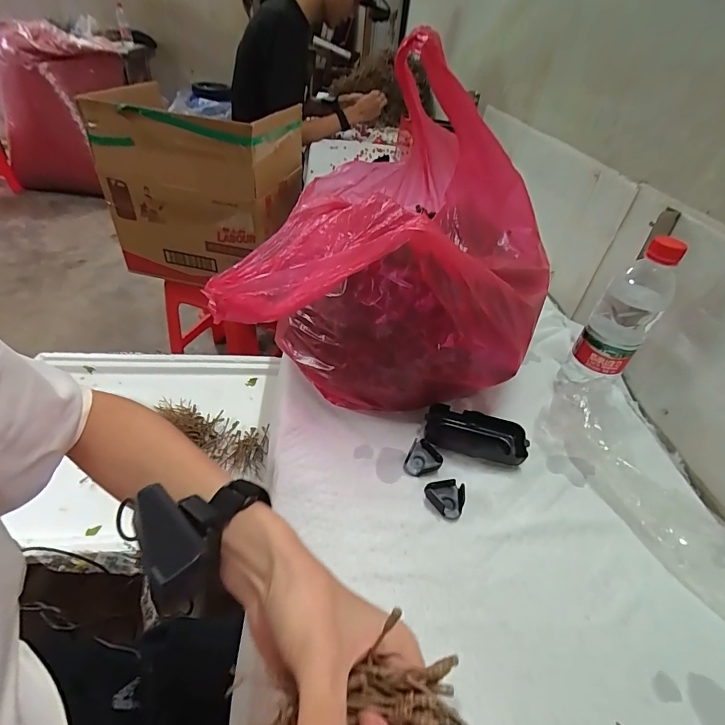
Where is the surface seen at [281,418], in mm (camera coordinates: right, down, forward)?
(-92, 63, 457)

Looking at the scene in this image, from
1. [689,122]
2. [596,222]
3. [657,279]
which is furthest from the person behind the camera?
[596,222]

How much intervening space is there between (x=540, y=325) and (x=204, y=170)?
842 mm

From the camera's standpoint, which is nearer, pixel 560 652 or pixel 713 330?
pixel 560 652

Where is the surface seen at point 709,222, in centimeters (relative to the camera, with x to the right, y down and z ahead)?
(41.2, -16.6, 48.1)

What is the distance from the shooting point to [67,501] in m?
0.769

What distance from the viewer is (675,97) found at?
1.997 ft

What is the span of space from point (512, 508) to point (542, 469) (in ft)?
0.222

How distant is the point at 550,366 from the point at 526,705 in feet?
1.379

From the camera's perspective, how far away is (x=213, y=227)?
1.068m

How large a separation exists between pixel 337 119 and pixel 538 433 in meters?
1.469

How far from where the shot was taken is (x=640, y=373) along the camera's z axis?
573mm

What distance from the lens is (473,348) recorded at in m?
0.423

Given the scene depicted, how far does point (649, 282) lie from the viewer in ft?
1.455

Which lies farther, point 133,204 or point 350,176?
point 133,204

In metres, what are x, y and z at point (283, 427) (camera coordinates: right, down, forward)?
(-0.087, 0.071, 0.448)

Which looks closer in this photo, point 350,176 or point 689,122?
point 350,176

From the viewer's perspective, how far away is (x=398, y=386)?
0.430 metres

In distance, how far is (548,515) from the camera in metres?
0.408

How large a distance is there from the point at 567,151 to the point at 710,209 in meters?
0.358

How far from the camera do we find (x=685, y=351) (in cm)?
50.0

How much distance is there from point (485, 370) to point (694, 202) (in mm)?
358

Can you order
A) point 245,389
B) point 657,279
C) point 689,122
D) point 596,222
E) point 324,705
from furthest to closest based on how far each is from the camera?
point 245,389, point 596,222, point 689,122, point 657,279, point 324,705
